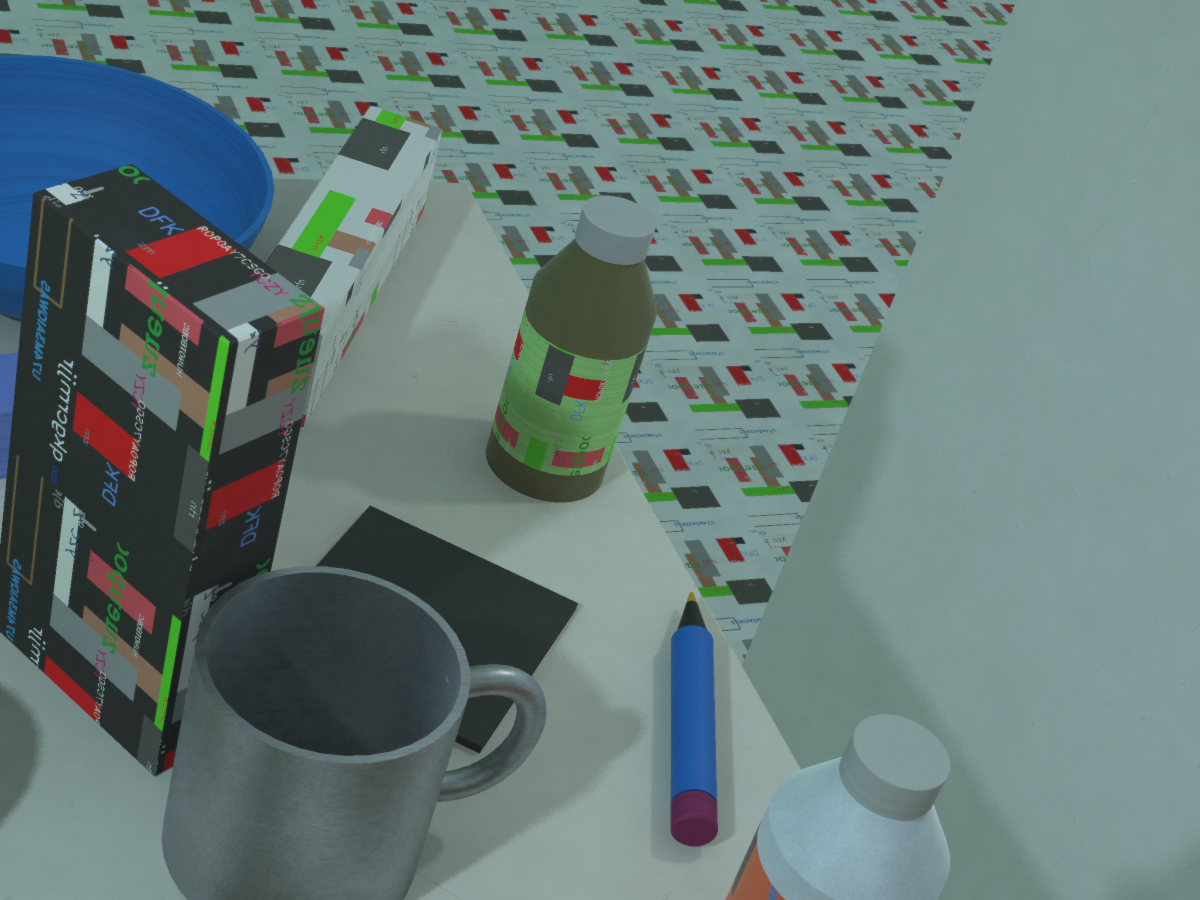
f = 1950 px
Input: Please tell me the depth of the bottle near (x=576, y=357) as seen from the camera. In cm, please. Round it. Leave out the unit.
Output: 78
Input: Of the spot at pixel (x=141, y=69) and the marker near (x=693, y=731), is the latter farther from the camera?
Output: No.
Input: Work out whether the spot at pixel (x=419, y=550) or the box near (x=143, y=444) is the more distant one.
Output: spot at pixel (x=419, y=550)
